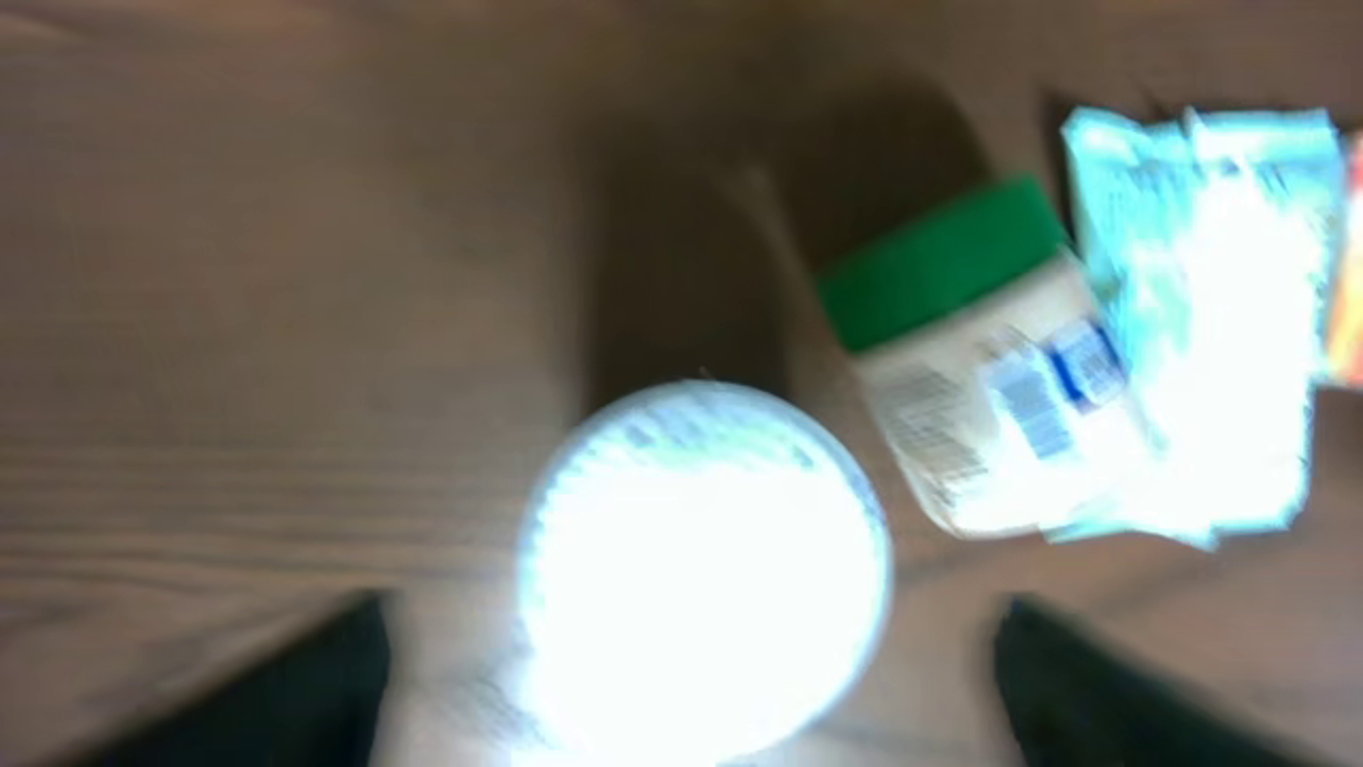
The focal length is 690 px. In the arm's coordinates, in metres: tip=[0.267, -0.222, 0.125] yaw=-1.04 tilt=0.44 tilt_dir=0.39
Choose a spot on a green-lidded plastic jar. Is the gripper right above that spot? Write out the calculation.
Green-lidded plastic jar: pixel (959, 301)
Spot straight below the gripper: (666, 546)
Error right in the image ≈ 0.070 m
Error up in the image ≈ 0.054 m
Image right, in the arm's axes = (cos(yaw), sin(yaw)) = (cos(-1.04), sin(-1.04)) = (0.506, -0.862)
Image up, in the arm's axes = (-sin(yaw), cos(yaw)) = (0.862, 0.506)
Move = error right × image right + error up × image up = 0.070 × (0.506, -0.862) + 0.054 × (0.862, 0.506) = (0.082, -0.033) m
Goal = tip + move = (0.267, -0.222) + (0.082, -0.033) = (0.349, -0.255) m
Length of the move = √(0.082² + (-0.033)²) = 0.088 m
Lined up (within 0.02 m)? 0.088 ≥ 0.02, so no
